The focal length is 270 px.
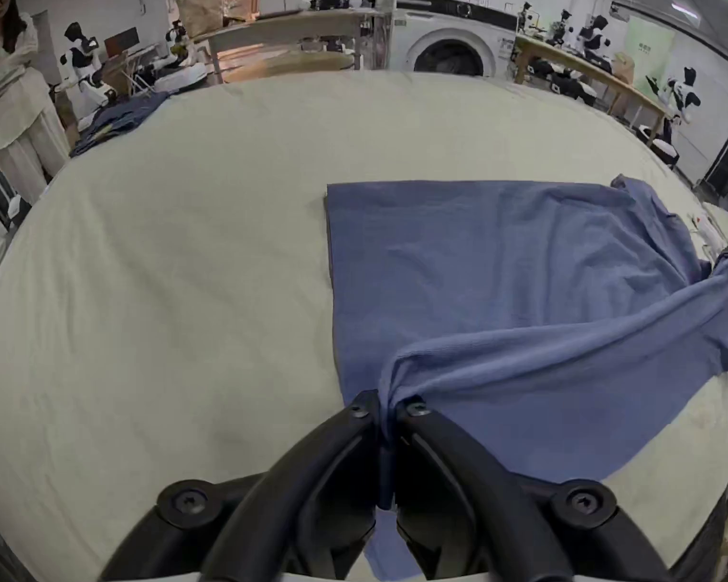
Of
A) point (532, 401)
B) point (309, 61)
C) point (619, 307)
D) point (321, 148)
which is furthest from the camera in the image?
point (309, 61)

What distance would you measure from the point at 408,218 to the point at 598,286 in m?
0.192

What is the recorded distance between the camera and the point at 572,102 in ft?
2.018

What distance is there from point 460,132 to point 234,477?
0.496 meters

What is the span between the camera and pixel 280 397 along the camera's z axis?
6.50 inches

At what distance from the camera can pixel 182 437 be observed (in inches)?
5.68

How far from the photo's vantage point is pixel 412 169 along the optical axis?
0.973 feet

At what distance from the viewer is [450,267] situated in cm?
20.8

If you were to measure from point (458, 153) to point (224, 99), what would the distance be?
0.542 m

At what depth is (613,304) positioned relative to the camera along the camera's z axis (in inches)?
7.02

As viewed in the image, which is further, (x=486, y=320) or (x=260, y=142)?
(x=260, y=142)

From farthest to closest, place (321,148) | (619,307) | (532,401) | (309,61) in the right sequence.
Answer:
1. (309,61)
2. (321,148)
3. (619,307)
4. (532,401)

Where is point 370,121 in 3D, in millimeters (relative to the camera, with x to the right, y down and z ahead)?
(8, -267, 374)

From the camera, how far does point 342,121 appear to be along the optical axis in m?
0.372

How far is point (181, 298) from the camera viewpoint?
0.652ft

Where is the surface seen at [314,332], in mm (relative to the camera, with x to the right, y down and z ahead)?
(-35, 29, 190)

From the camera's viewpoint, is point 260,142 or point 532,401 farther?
point 260,142

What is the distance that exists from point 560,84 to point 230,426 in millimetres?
4716

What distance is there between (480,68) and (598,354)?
1364mm

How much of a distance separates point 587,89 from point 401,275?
4.613m

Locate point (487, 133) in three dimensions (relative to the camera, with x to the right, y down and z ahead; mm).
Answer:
(205, -262, 372)

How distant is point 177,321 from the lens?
7.41 inches

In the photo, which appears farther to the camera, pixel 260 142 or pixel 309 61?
pixel 309 61
